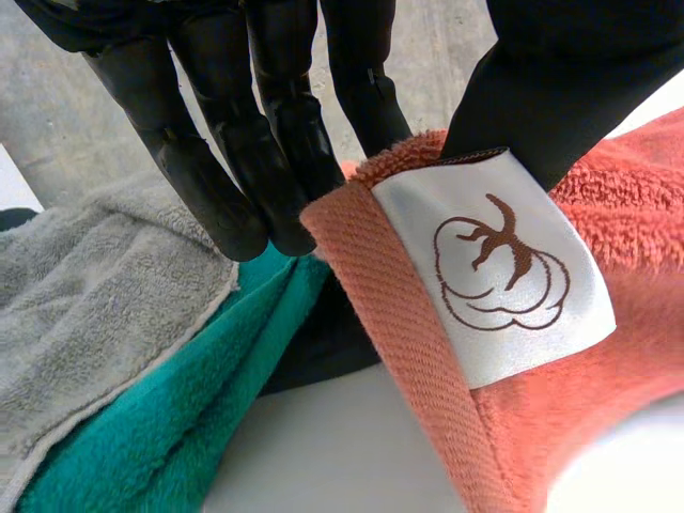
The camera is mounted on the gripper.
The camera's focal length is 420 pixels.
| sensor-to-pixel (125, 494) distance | 6.1in |
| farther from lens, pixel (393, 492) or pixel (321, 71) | pixel (321, 71) |
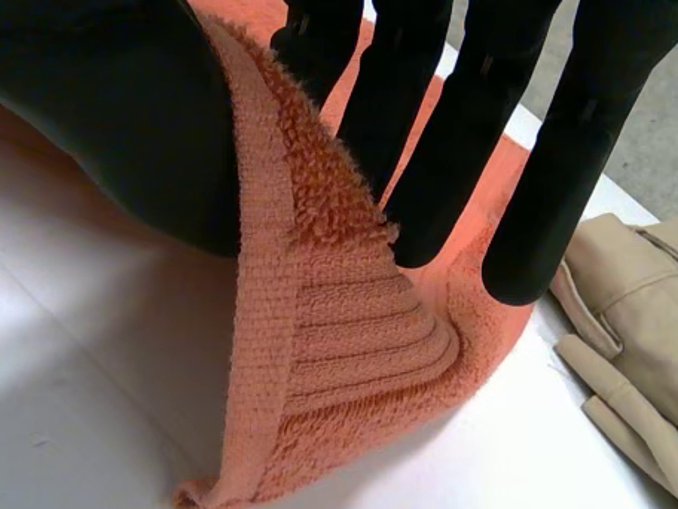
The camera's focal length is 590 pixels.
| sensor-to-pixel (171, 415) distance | 5.4in |
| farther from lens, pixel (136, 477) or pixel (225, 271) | pixel (225, 271) |
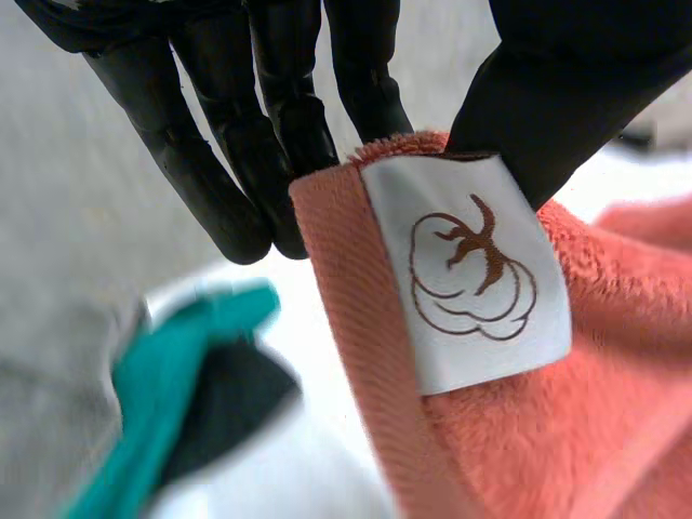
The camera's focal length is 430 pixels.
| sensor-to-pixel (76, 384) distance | 13.4in |
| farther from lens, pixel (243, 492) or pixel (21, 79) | pixel (21, 79) |
